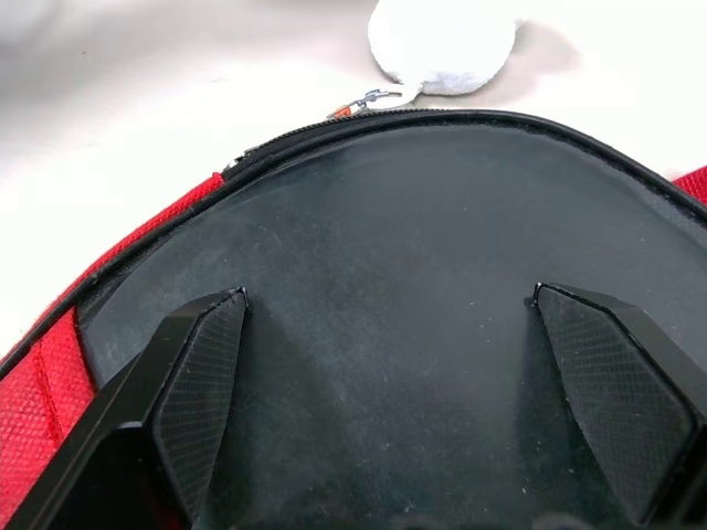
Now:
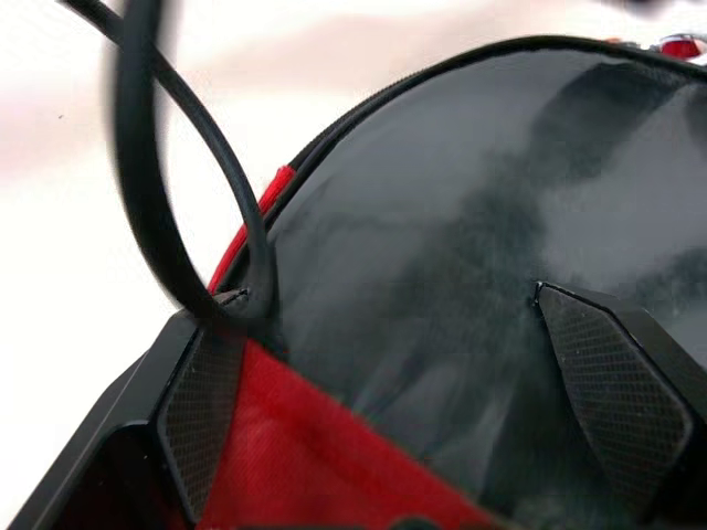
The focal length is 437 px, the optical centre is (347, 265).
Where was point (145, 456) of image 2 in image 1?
on the gripper
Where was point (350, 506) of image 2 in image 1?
out of view
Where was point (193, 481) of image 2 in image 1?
on the gripper
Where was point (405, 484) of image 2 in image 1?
out of view
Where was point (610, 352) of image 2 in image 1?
on the gripper
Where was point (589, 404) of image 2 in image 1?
on the gripper
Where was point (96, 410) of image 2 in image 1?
on the gripper
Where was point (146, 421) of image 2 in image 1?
on the gripper
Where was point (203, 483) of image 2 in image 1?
on the gripper
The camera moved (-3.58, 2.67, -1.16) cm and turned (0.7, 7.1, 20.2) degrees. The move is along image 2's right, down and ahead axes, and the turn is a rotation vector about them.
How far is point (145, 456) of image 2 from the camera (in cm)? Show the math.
In image 1: it moves with the camera, so can't triangulate
Estimated depth ≈ 6.0 cm
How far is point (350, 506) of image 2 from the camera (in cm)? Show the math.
In image 1: out of view, so can't triangulate
Estimated depth ≈ 7.9 cm
